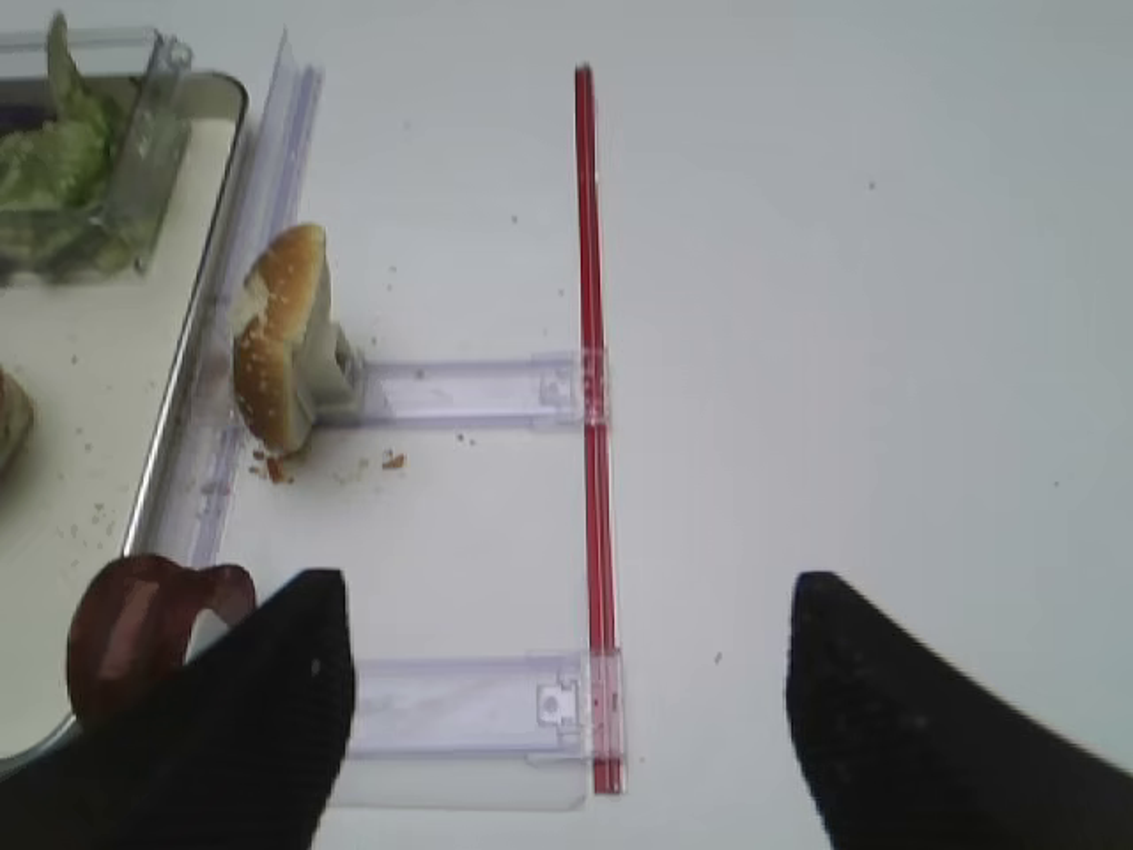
| the torn bun at (292, 358) max extent | 80 millimeters |
| Distance (the torn bun at (292, 358), the red strip at (599, 553)) | 145 millimeters |
